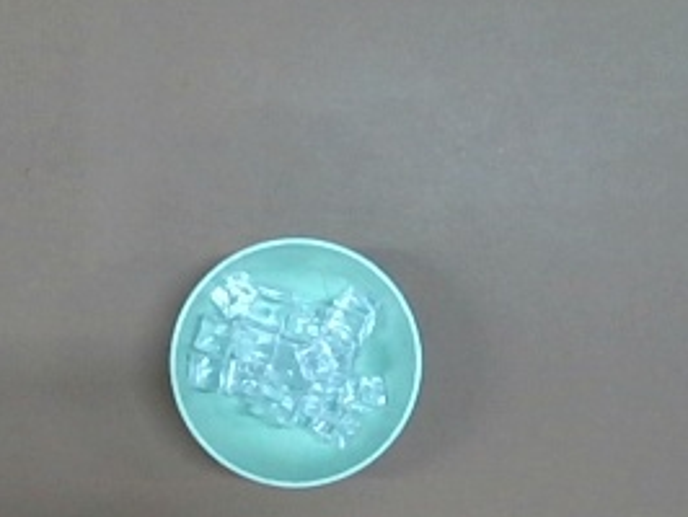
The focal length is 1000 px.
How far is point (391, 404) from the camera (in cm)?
55.2
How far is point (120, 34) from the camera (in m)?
0.561
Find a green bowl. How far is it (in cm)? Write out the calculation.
Pixel: (303, 267)
Edges: (172, 363), (420, 363)
Apparent span = 420 - 172 = 248 px
True span ~ 13.4 cm
Distance = focal length * true span / apparent span = 1000 * 13.4 / 248 = 54.0 cm
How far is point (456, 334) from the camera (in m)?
0.581
